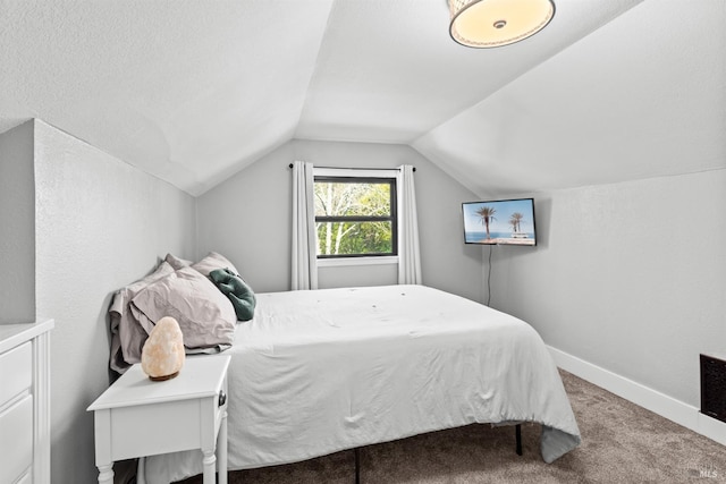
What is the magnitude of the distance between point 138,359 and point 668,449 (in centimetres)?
285

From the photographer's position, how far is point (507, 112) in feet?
9.12

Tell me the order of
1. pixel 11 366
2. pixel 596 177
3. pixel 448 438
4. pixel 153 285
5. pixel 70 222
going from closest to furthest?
pixel 11 366, pixel 70 222, pixel 153 285, pixel 448 438, pixel 596 177

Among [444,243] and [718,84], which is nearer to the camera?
[718,84]

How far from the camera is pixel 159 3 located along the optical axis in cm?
94

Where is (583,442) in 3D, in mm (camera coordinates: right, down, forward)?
(1304, 1187, 2098)

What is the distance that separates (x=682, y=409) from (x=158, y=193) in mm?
3663

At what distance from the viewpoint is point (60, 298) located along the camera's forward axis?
1.16 m

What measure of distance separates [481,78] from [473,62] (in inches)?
9.8

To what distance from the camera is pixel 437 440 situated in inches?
84.9

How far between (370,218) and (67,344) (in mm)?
3289

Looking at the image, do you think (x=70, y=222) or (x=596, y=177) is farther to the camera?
(x=596, y=177)

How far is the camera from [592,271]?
296cm

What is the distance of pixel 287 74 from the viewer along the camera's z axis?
6.96ft

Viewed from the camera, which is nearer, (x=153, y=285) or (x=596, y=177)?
(x=153, y=285)

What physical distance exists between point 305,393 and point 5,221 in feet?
4.20

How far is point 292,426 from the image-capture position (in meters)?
1.67

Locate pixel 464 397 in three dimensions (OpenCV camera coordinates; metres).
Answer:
(0.54, 0.82, 1.88)

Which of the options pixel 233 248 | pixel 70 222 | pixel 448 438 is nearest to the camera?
pixel 70 222

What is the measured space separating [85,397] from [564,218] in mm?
3543

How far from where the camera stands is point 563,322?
3.29 metres

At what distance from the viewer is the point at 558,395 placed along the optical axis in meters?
1.89

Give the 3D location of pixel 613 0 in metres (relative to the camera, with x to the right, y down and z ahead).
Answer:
(1.14, -1.10, 1.61)
